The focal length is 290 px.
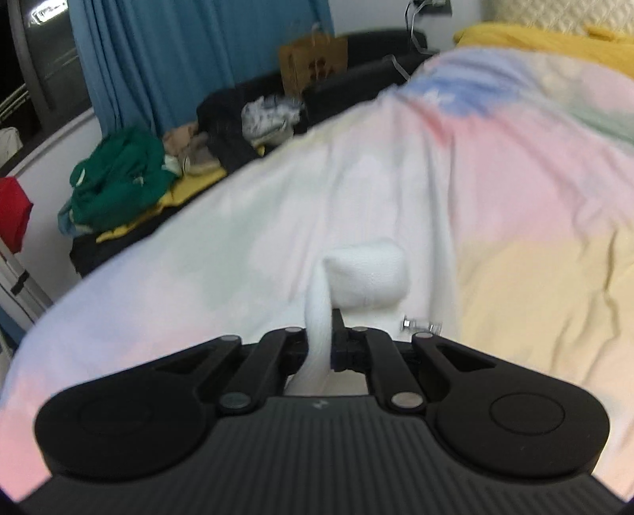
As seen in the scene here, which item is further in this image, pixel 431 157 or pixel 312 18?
pixel 312 18

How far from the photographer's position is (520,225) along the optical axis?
0.223 m

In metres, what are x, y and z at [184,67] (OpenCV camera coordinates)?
(-0.545, -0.712, 0.916)

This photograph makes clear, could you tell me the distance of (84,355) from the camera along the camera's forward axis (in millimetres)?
179

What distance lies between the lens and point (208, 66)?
984 millimetres

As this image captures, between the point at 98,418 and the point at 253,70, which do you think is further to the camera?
the point at 253,70

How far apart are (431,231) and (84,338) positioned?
0.321 m

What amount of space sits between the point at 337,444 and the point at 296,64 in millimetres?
1205

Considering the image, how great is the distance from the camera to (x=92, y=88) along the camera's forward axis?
28.75 inches

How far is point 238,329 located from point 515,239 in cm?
23.5

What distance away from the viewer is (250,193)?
308 millimetres

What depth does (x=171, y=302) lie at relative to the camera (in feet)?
0.730

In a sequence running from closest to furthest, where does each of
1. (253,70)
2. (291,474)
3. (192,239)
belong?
(291,474)
(192,239)
(253,70)

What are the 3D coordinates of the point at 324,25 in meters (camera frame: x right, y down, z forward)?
(0.011, -1.101, 1.159)

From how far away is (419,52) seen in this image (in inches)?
36.81

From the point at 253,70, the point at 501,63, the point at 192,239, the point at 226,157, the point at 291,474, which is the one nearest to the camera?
the point at 291,474

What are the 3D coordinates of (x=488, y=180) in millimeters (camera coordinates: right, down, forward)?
(177, -72, 273)

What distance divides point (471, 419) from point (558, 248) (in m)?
0.231

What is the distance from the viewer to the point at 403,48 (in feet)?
3.245

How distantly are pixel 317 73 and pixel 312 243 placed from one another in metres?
1.063

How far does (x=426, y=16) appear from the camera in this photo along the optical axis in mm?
931

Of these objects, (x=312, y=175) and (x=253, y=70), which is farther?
(x=253, y=70)

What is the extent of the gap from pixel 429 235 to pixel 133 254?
0.292m
